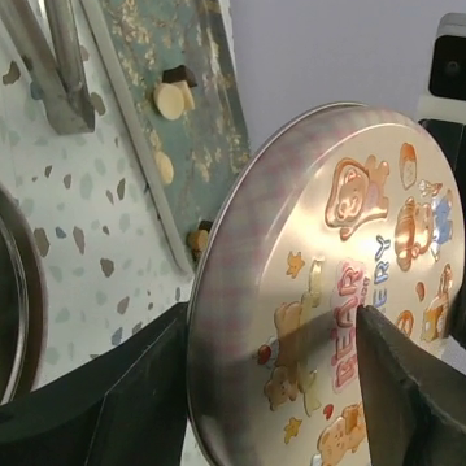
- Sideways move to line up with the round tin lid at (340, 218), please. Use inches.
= 0.7 to the right
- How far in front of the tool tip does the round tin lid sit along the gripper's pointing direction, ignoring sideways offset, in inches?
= 0.5
